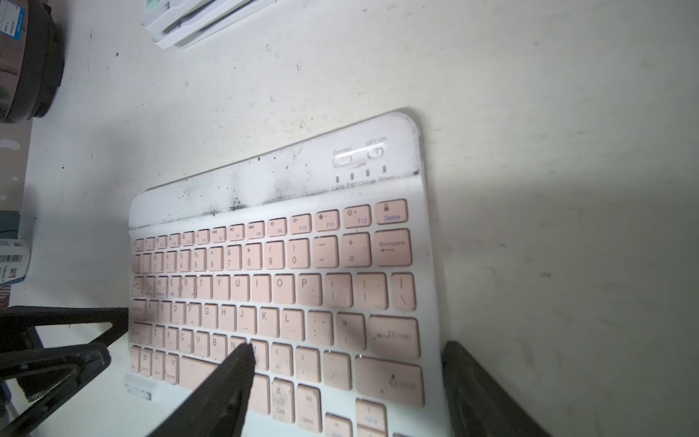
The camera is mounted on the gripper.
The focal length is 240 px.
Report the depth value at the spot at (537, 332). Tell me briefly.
The camera is 8.5 cm from the spot at (537, 332).
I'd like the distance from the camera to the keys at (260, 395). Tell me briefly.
It's roughly 13.0 cm from the lens.
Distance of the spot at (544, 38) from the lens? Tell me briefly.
It's roughly 8.8 cm from the lens.
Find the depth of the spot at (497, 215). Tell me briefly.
That's 9.2 cm.
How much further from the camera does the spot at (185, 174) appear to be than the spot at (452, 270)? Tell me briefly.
It's 8.7 cm farther away.
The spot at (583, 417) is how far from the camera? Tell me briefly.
It's about 7.9 cm away.
